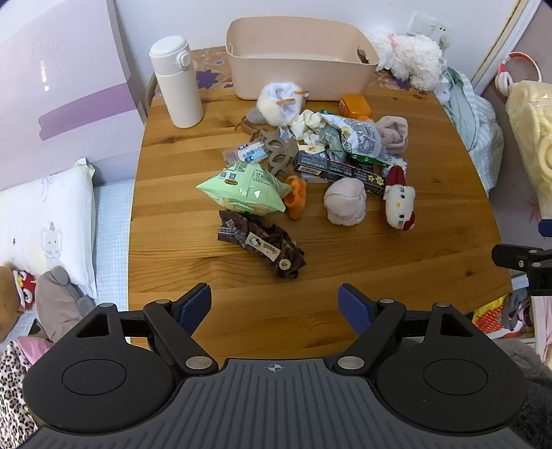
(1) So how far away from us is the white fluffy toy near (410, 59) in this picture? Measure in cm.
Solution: 48.8 centimeters
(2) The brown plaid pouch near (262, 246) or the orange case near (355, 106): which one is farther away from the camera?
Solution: the orange case
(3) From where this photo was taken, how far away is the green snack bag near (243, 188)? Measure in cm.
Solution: 33.1 centimeters
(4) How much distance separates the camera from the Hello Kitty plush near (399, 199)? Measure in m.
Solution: 0.367 meters
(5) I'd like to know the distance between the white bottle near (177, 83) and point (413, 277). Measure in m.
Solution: 0.511 meters
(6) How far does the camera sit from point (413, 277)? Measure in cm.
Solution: 38.3 centimeters
